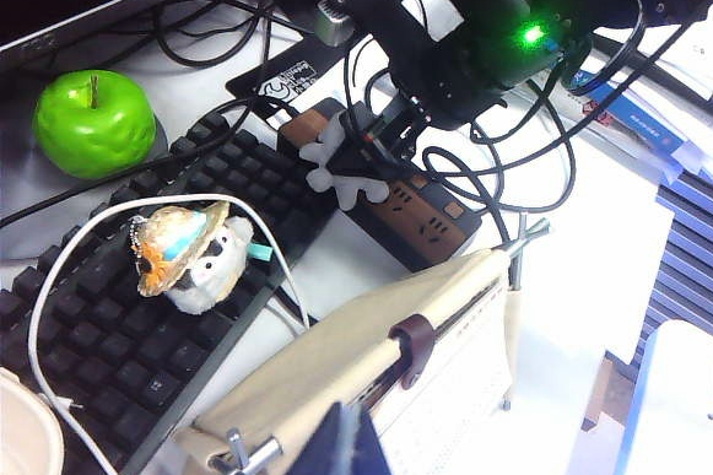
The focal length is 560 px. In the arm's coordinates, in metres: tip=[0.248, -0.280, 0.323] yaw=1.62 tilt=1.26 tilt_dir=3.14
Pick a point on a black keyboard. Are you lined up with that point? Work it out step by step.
Black keyboard: at (111, 323)
Going straight down, the gripper lands: below the image
Error right in the image ≈ -0.133 m
Error up in the image ≈ 0.140 m
Image right, in the arm's axes = (cos(yaw), sin(yaw)) = (cos(1.62), sin(1.62)) = (-0.049, 0.999)
Image up, in the arm's axes = (-sin(yaw), cos(yaw)) = (-0.999, -0.049)
Move = error right * image right + error up * image up = -0.133 * (-0.049, 0.999) + 0.140 * (-0.999, -0.049) = (-0.133, -0.140) m
New position = tip + move = (0.248, -0.280) + (-0.133, -0.140) = (0.115, -0.420) m
Distance to move = sqrt((-0.133)^2 + (-0.140)^2) = 0.193 m
Lined up (within 0.02 m)? 0.193 >= 0.02, so no
